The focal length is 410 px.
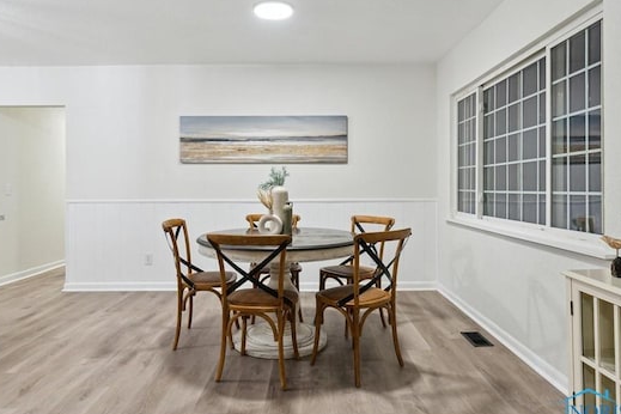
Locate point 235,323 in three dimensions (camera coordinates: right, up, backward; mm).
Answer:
(-619, -952, -3405)

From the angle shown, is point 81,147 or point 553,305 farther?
point 81,147

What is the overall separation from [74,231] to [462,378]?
4.17 metres

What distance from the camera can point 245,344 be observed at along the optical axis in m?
2.83

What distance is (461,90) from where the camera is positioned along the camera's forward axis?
153 inches

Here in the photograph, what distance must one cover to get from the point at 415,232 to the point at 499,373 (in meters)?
2.21

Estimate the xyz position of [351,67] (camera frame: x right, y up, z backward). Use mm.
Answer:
(452, 1552, -4498)

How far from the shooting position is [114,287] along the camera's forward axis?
4.58 metres

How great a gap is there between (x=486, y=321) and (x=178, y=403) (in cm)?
236

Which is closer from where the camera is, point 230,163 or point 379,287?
point 379,287

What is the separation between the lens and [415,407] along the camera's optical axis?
2.14 meters

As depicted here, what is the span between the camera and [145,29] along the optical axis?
345cm

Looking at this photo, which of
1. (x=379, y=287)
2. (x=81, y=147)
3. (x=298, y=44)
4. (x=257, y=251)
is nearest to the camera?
(x=257, y=251)

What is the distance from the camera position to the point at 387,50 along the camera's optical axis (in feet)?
13.2

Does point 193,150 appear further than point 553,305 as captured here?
Yes

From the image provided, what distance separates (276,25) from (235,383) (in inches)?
107

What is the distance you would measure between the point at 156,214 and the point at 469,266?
3.29 m

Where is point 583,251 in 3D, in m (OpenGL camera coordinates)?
(1.36, -0.22, -2.06)

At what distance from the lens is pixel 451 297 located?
4111mm

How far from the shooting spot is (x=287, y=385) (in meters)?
2.36

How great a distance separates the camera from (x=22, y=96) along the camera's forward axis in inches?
178

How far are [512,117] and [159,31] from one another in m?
2.99

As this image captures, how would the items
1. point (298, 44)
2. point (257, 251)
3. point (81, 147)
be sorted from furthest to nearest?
point (81, 147)
point (298, 44)
point (257, 251)
